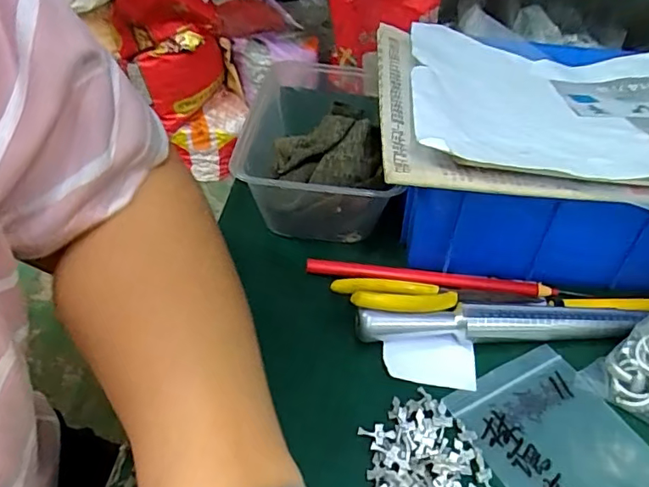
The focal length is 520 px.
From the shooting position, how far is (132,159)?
0.23 m

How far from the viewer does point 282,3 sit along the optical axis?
223.7 cm

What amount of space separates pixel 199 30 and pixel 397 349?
1.55m

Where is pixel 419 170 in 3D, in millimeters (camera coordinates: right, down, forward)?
(49, -38, 266)

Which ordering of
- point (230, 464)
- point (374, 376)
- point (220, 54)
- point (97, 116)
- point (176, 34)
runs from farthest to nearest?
1. point (220, 54)
2. point (176, 34)
3. point (374, 376)
4. point (97, 116)
5. point (230, 464)

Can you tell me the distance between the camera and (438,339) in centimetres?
30.1

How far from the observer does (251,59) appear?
174.5 centimetres

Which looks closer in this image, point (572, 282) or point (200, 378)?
point (200, 378)

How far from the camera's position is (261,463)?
172 mm

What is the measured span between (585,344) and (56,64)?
0.31 metres

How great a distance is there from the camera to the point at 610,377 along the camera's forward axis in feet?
0.92

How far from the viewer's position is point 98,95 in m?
0.21

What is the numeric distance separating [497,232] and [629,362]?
0.337ft

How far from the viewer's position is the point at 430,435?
259mm

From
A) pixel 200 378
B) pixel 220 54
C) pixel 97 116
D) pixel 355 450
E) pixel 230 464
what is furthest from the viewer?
pixel 220 54

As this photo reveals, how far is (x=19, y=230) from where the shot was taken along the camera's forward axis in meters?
0.22

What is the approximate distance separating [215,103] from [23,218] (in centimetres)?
164.6

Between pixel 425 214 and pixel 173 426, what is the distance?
0.20m

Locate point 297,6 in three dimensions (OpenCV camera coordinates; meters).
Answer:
(-0.109, -0.973, 2.161)

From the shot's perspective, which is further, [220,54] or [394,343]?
[220,54]

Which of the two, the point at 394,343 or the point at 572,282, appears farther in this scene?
the point at 572,282

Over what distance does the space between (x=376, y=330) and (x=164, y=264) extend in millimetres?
127

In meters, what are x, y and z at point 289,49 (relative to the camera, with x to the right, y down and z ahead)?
(-0.110, -0.623, 1.695)
